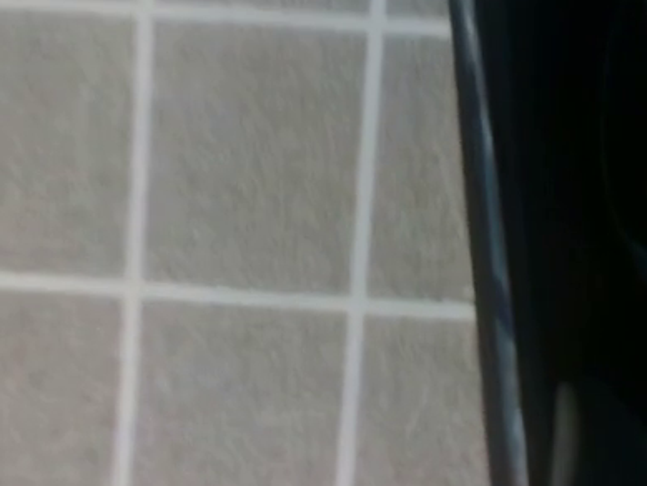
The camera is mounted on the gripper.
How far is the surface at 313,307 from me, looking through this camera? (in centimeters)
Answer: 18.1
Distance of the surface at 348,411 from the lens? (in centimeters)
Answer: 18.1
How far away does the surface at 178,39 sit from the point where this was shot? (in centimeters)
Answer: 18.1
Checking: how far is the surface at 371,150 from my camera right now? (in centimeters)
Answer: 17.8
